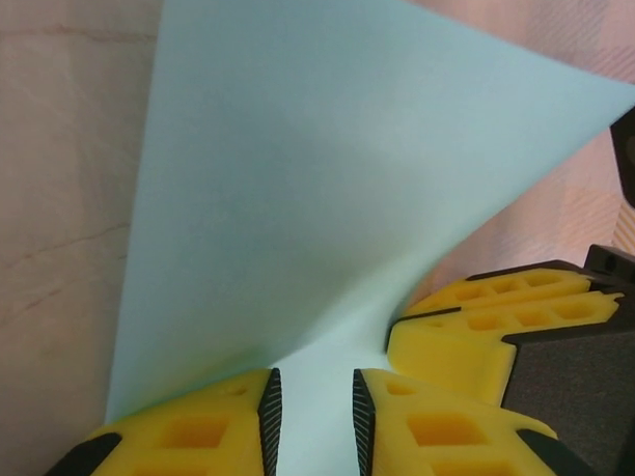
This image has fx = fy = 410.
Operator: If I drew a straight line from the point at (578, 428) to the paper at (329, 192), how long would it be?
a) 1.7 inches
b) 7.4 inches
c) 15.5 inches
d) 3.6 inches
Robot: d)
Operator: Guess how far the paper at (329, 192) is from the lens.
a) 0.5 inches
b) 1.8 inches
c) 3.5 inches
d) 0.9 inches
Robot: c)
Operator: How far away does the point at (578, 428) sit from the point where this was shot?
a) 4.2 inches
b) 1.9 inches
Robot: a)
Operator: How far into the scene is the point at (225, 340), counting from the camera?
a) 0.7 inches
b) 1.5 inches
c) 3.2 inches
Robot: c)
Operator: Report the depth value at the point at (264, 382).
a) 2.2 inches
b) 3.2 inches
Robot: b)
